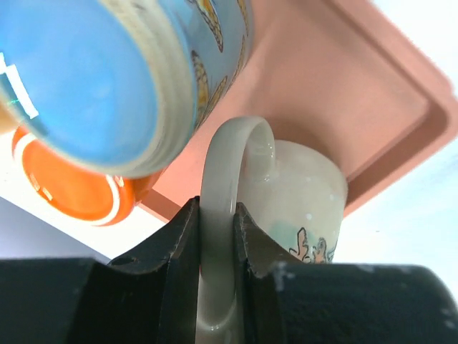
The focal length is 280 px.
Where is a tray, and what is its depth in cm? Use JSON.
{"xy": [340, 86], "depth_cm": 18.4}
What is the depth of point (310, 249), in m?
0.18
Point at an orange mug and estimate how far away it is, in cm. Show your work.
Position in the image: (101, 200)
Edges: (17, 163), (139, 202)
Size in the image = √((139 − 17)² + (202 − 163)²) = 128 px
Physical size ≈ 7.7 cm
Distance = focal length × physical size / size in the image = 280 × 7.7 / 128 = 16.8 cm
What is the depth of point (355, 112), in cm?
19.1
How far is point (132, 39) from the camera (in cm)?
7.9
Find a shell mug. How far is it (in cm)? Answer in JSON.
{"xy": [291, 189], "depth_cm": 17.8}
